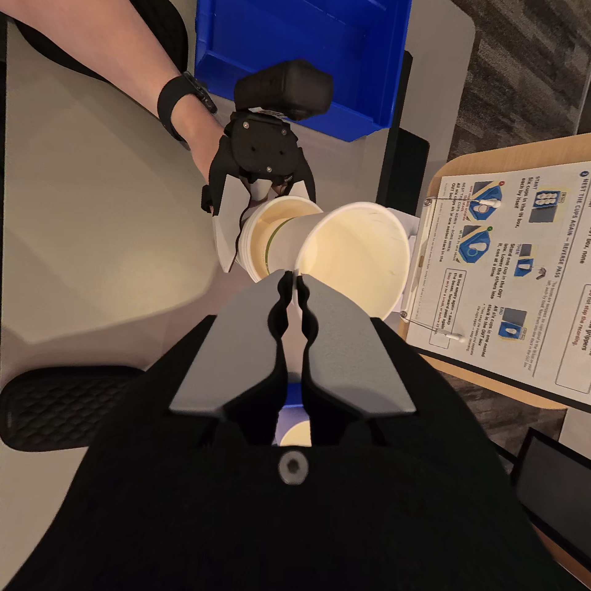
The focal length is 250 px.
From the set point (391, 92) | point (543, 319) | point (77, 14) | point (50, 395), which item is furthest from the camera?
point (391, 92)

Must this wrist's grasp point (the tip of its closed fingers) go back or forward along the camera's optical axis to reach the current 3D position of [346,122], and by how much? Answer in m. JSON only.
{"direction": "forward", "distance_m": 0.263}

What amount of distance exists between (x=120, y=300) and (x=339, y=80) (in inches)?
21.06

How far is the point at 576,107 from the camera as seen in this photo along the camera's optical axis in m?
1.98

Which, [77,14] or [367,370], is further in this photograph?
[77,14]

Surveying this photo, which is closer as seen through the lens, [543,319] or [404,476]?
[404,476]

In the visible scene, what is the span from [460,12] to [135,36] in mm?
670

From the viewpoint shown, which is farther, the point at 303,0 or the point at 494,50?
the point at 494,50

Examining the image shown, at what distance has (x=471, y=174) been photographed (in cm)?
37.7

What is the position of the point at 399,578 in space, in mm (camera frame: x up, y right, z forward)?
(-42, 15, 37)

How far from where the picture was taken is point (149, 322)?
0.41 meters

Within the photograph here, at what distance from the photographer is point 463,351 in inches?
14.94

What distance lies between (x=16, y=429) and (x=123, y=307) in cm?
21.2

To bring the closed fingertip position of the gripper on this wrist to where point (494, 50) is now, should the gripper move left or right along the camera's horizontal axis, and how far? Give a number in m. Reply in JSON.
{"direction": "right", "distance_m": 1.238}

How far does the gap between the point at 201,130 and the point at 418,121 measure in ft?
1.62

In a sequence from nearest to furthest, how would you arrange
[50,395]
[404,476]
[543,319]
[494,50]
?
[404,476], [543,319], [50,395], [494,50]

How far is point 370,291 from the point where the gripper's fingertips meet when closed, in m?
0.07

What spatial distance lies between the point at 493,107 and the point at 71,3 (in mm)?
2250

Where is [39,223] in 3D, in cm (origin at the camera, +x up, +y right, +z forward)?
(9.7, -34.7, 33.6)

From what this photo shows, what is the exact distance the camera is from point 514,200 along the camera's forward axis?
34.2 cm

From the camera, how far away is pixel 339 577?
37mm

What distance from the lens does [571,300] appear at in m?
0.30

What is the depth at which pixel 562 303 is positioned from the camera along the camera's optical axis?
12.09 inches

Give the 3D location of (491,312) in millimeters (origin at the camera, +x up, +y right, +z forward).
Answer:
(-25, 282, 356)

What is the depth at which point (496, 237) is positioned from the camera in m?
0.35

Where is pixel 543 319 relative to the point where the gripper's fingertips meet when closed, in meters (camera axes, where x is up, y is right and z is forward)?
(-0.040, 0.319, 0.176)

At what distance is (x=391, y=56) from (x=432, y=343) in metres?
0.47
